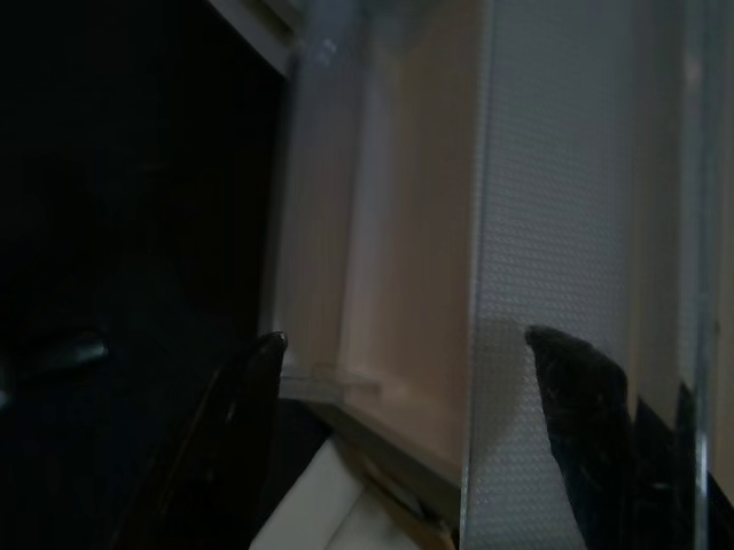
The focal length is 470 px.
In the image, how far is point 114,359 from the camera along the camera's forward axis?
63.6 cm

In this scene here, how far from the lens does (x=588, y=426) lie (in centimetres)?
8.3

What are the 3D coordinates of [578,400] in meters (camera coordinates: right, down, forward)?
(0.039, 0.024, 0.086)

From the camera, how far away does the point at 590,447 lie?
0.081 m

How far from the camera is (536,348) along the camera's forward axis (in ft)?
0.343

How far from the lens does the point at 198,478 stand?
2.70 inches

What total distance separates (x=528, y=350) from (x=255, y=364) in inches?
2.81

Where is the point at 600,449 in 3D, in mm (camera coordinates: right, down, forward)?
(40, 31, 79)

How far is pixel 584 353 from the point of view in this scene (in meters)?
0.091

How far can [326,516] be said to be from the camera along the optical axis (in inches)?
29.55

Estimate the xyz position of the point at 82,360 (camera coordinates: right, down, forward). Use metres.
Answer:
(-0.384, 0.122, 0.623)

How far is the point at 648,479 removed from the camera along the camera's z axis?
68 mm

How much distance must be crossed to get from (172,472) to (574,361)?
2.88 inches

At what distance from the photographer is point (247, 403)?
8.2cm
